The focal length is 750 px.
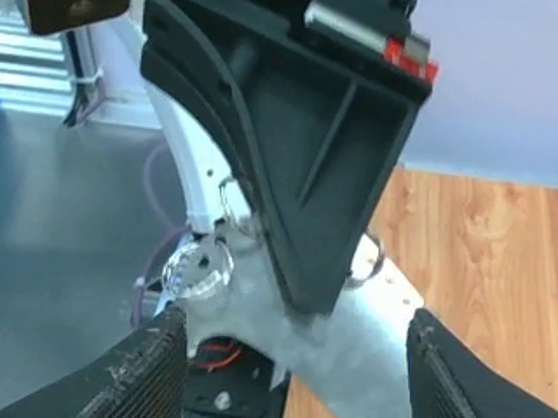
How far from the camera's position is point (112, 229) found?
0.78 metres

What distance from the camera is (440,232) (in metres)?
0.78

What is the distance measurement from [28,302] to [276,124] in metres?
0.52

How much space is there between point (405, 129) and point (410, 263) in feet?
1.65

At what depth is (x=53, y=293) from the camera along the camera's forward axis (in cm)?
71.8

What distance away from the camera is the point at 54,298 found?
71.3 centimetres

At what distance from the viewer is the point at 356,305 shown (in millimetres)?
249

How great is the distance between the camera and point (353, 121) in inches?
10.32

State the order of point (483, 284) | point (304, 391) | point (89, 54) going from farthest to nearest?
point (89, 54)
point (483, 284)
point (304, 391)

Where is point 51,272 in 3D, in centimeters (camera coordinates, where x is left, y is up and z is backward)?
(21.7, -6.1, -73.4)

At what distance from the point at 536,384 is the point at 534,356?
0.03 m

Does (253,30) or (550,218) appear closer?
(253,30)

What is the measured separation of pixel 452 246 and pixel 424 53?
1.749 feet

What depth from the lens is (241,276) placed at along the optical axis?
9.56 inches

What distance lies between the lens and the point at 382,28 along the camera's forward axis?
0.26m

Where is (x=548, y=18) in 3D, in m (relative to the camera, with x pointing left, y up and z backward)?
(-0.281, 0.198, -0.765)

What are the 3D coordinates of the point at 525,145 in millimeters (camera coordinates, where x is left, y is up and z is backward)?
(-294, 75, -876)

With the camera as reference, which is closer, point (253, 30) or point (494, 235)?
point (253, 30)

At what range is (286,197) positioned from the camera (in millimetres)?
250

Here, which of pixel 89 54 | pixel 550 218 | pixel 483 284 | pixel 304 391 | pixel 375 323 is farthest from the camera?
pixel 89 54

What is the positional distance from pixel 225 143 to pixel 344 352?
8.8 centimetres

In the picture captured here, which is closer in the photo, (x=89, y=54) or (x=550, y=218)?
(x=550, y=218)

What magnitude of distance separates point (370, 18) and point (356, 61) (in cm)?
1.6
